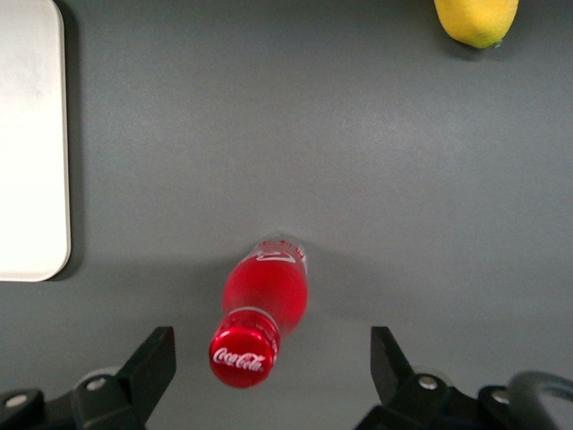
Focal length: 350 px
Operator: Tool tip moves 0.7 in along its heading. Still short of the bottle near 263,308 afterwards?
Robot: no
